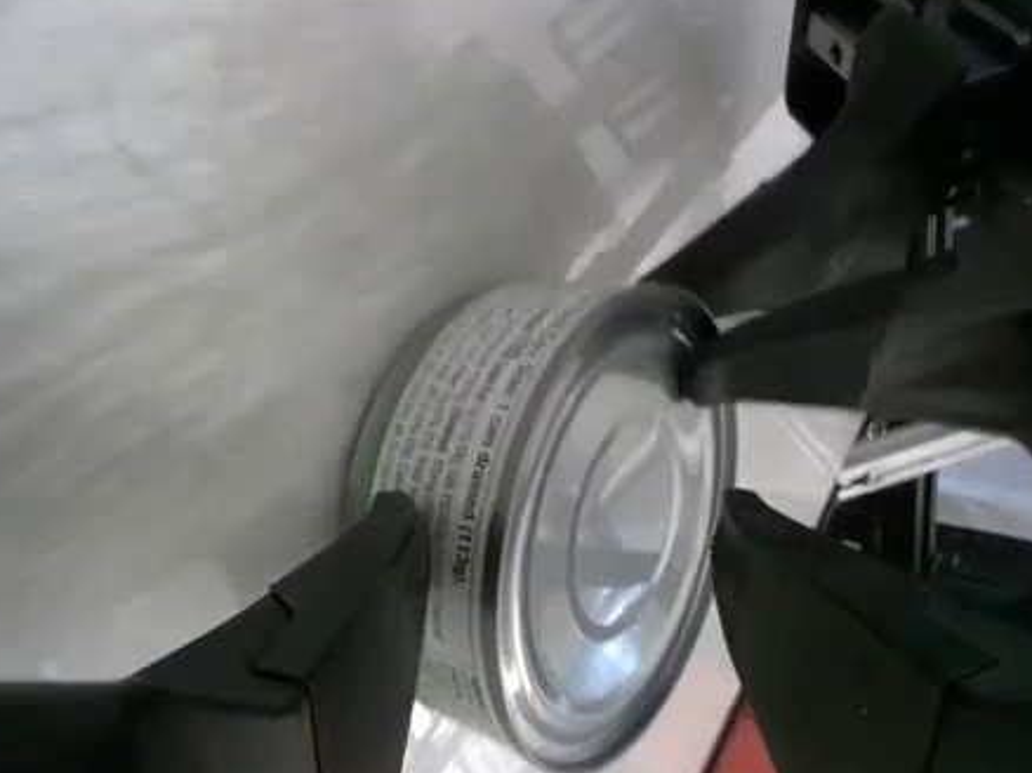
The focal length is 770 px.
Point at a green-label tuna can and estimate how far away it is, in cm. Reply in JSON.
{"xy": [533, 432], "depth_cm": 11.6}
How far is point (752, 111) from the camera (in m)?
0.246
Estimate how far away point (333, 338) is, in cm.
12.2
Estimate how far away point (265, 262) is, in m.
0.110
